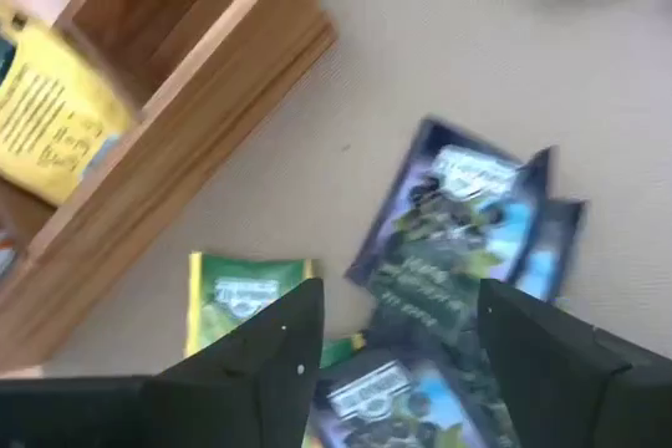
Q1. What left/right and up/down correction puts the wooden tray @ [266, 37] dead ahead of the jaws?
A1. 52 millimeters to the left, 70 millimeters up

